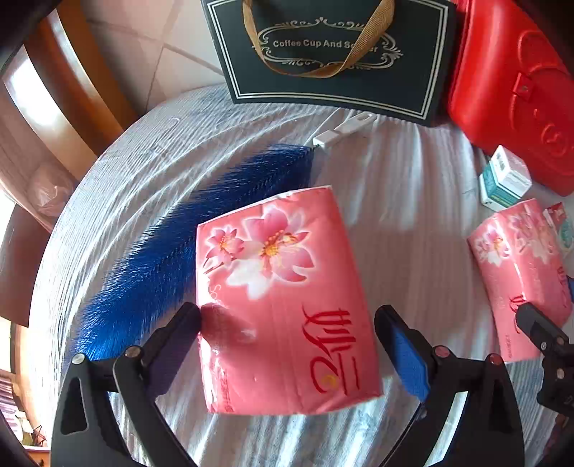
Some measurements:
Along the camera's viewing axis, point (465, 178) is 16.7 centimeters out.
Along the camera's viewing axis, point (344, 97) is 21.8 centimeters out.
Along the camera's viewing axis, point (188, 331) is 9.2 centimeters out.
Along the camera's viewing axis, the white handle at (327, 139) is 19.0 centimeters out.
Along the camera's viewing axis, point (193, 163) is 21.9 centimeters out.
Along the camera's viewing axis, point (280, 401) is 7.6 centimeters out.
